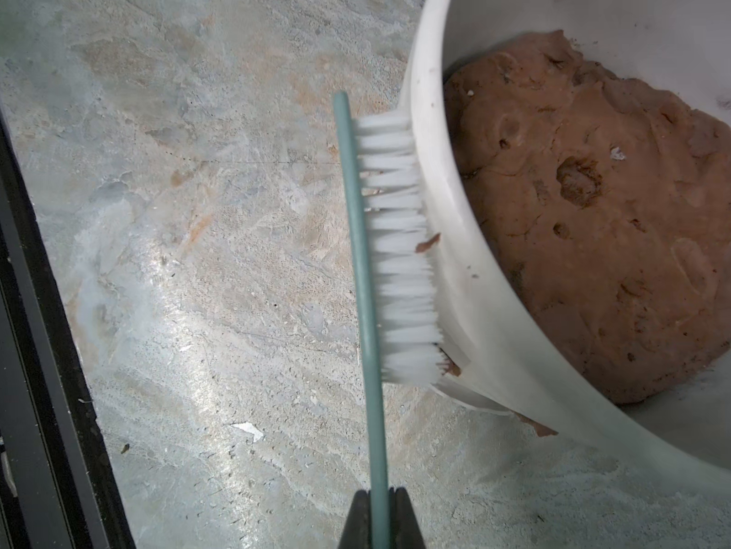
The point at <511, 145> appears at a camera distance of 11.8 cm.
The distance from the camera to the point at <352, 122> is 7.6 cm.
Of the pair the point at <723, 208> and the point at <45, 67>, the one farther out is the point at <45, 67>.
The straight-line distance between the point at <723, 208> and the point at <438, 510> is 23.8 cm.
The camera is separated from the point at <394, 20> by 24.3 cm.
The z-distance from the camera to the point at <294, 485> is 22.0 cm.
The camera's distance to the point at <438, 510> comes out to 23.2 cm.
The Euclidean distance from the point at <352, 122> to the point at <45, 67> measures 27.3 cm.
